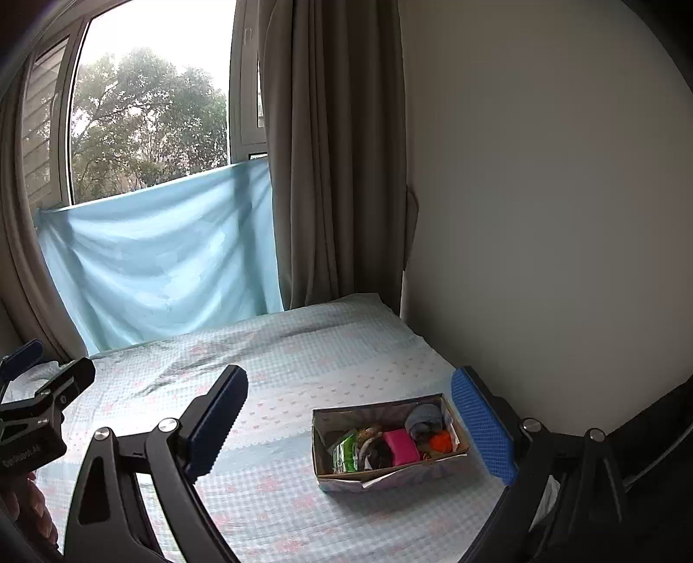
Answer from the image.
depth check: the box at (387, 474) beyond the bed at (269, 372)?
no
How far back from the lens is the green packet at (345, 453)? Round it.
0.47 meters.
Work out how far the bed at (269, 372) is from the green packet at (345, 453). Round it.
roughly 0.39 meters
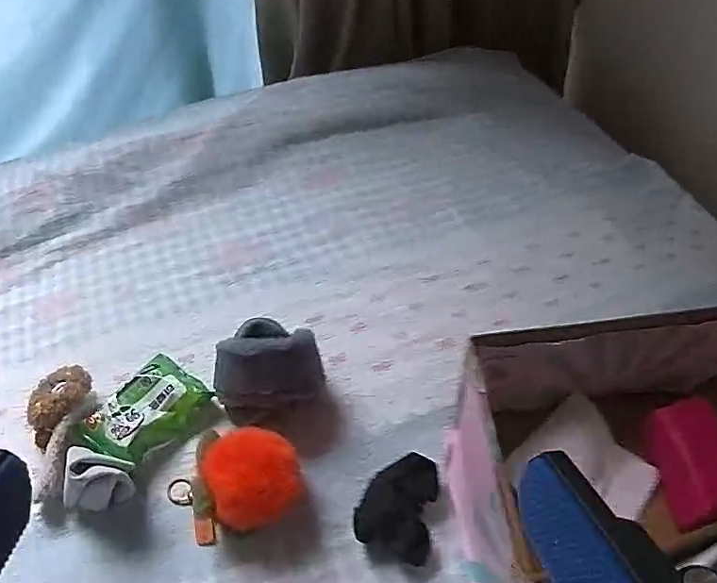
depth check: the pink block at (695, 464) beyond the green wipes packet at (142, 408)?
no
How far back from the lens is the orange pompom keychain at (251, 477)? Round it.
0.36 meters.
Work out how far the green wipes packet at (142, 408) is from the white folded cloth at (590, 448). Round it.
roughly 0.35 meters
